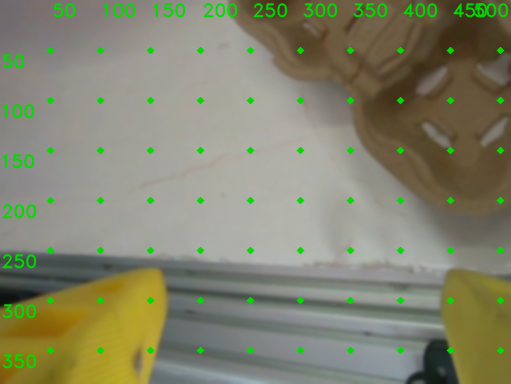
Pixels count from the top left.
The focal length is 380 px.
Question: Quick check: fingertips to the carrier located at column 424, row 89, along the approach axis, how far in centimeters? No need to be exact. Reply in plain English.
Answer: In the gripper's forward direction, the gap from the tips to the carrier located at column 424, row 89 measures 16 cm.

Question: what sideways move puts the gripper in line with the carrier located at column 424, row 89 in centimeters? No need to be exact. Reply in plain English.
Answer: The left/right displacement of the carrier located at column 424, row 89 relative to the tool tip is 8 cm to the right.

